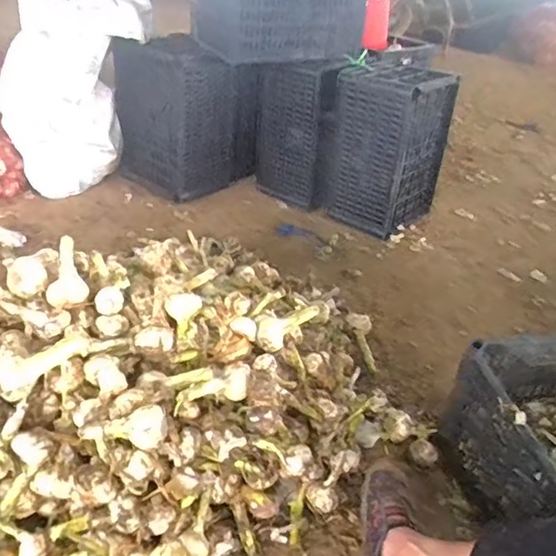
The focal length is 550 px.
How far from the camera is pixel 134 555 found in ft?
2.397

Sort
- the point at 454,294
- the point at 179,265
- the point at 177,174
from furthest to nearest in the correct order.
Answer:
the point at 177,174
the point at 454,294
the point at 179,265

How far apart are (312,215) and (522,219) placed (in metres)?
0.805

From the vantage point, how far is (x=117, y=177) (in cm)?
187.5

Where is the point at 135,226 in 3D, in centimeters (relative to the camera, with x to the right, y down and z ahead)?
(-40.7, -14.8, 156.0)

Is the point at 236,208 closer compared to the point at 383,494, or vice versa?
the point at 383,494

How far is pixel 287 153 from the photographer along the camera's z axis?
1731 mm

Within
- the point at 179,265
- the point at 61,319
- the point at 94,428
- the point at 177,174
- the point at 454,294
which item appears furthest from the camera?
the point at 177,174

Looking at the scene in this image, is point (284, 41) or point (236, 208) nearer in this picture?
point (284, 41)

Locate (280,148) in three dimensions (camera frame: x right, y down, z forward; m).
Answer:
(0.009, -0.412, 1.736)

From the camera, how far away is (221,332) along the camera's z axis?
88.1 centimetres

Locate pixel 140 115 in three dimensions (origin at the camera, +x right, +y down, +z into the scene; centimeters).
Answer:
(-42.8, -50.7, 170.2)

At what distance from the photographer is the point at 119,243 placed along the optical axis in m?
1.535

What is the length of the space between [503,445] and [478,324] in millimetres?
643

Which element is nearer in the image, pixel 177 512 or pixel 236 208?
pixel 177 512

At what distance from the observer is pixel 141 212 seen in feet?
5.313

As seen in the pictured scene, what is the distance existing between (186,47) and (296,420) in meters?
1.143

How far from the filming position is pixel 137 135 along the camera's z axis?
1755mm

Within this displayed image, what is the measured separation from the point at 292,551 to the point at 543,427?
0.429 metres

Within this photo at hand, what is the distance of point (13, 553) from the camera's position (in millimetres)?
685

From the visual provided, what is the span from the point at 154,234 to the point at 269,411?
0.905 metres

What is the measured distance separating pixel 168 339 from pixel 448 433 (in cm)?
53.3

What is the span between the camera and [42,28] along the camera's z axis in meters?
1.476
